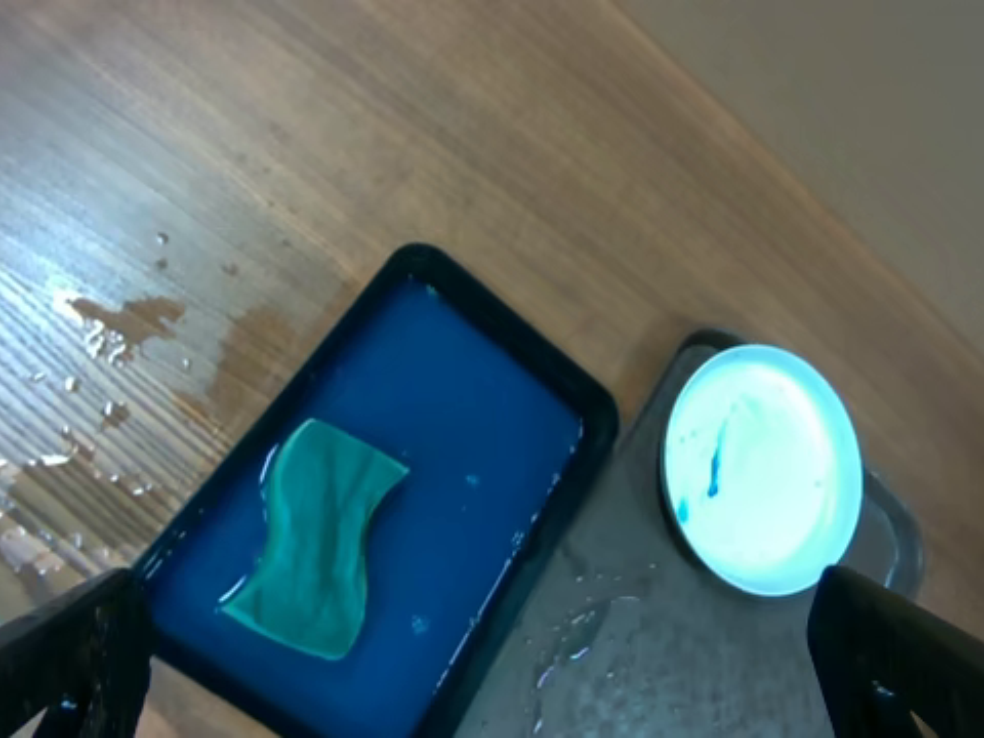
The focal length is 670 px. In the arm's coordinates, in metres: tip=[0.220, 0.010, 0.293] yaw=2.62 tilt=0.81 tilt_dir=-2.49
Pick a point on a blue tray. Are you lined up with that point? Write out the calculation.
Blue tray: pixel (419, 472)
Where the gripper would land if it went straight down: (267, 567)
Offset right in the picture ≈ 0.087 m
Offset up in the picture ≈ 0.057 m
Picture right, in the arm's axes = (cos(yaw), sin(yaw)) = (cos(2.62), sin(2.62)) = (-0.867, 0.498)
Picture up, in the arm's axes = (-sin(yaw), cos(yaw)) = (-0.498, -0.867)
Move = offset right × picture right + offset up × picture up = 0.087 × (-0.867, 0.498) + 0.057 × (-0.498, -0.867) = (-0.104, -0.006) m
New position = tip + move = (0.220, 0.010) + (-0.104, -0.006) = (0.116, 0.004) m
Distance to move = √((-0.104)² + (-0.006)²) = 0.104 m
Lined up (within 0.02 m)? 0.104 ≥ 0.02, so no
